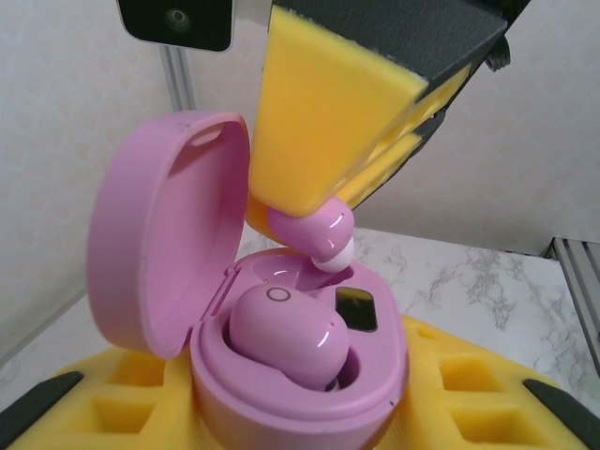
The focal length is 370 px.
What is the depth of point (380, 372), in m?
0.058
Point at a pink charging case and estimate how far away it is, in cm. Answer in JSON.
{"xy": [165, 278], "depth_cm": 6.9}
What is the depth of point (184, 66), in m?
0.704
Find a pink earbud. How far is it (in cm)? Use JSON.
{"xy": [282, 328], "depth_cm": 5.7}
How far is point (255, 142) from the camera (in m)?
0.079
